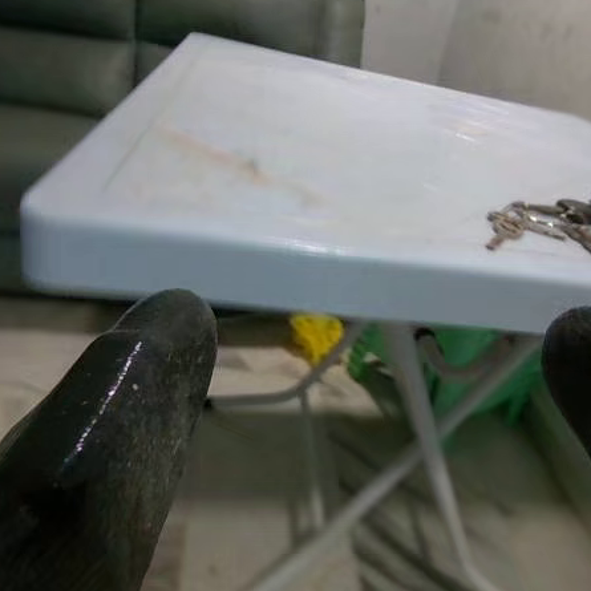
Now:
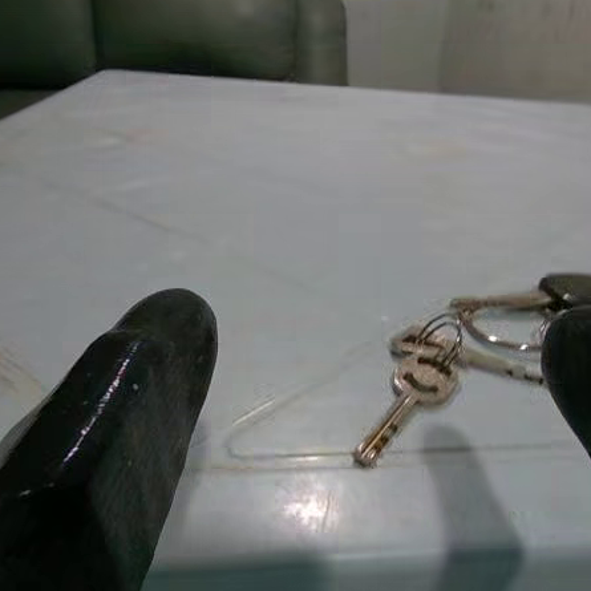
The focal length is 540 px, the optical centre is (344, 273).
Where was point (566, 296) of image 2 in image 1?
[572, 208]
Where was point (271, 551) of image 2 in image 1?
[465, 266]
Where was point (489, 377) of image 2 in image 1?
[538, 233]
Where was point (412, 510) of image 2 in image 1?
[516, 263]
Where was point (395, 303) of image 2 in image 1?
[482, 200]
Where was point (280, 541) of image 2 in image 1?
[469, 262]
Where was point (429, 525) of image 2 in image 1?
[525, 267]
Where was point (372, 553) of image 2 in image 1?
[503, 273]
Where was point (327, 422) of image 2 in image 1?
[470, 235]
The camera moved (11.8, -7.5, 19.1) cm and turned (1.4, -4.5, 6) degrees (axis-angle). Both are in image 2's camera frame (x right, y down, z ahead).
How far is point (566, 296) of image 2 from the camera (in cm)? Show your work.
Same point in image 1: (572, 208)
Lens distortion: small
With the camera's turn undone = (572, 208) rotated by (-1.4, 4.5, -6) degrees = (615, 193)
Shift in y = 193 - 296 = -103 px
Pixels from centre = 193 - 273 = -80 px
Depth = (focal length · move down - pixels from centre · move ahead) / shift = (540 · (-7.5) - (-80) · 19.1) / (-103) = (-4050 - (-1528)) / (-103) = -2522 / (-103) = 24.5 cm
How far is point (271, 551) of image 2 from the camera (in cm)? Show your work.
Same point in image 1: (465, 266)
Lens distortion: small
With the camera's turn undone = (465, 266) rotated by (-1.4, 4.5, -6) degrees = (510, 264)
Shift in y = 264 - 551 = -287 px
Pixels from centre = 264 - 273 = -9 px
Depth = (focal length · move down - pixels from centre · move ahead) / shift = (540 · (-7.5) - (-9) · 19.1) / (-287) = (-4050 - (-171.9)) / (-287) = -3878.1 / (-287) = 13.5 cm
